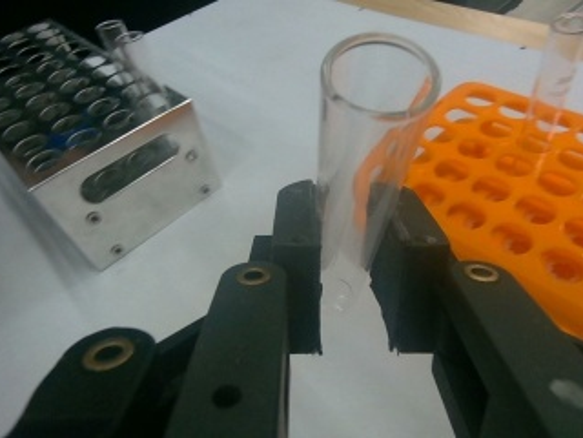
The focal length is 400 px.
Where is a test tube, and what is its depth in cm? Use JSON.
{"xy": [571, 28], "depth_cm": 16.0}
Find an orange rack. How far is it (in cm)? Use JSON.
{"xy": [580, 214], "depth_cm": 17.9}
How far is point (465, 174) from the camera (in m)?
0.21
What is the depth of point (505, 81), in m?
0.34
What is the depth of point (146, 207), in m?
0.26
